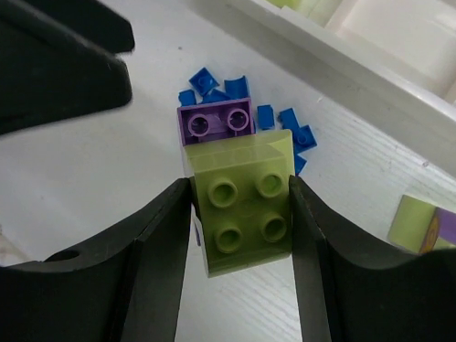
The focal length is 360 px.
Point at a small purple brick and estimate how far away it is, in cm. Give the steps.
Pixel: (203, 122)
Edges: (179, 126), (251, 116)
Apparent size = √((251 - 179)² + (126 - 116)²) = 73 px
Actual size ≈ 3.1 cm
Depth = focal length × actual size / apparent size = 360 × 3.1 / 73 = 15.3 cm
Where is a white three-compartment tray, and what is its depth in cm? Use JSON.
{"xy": [422, 7], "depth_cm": 24.5}
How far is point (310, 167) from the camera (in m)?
0.255
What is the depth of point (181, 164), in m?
0.271
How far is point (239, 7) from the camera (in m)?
0.263
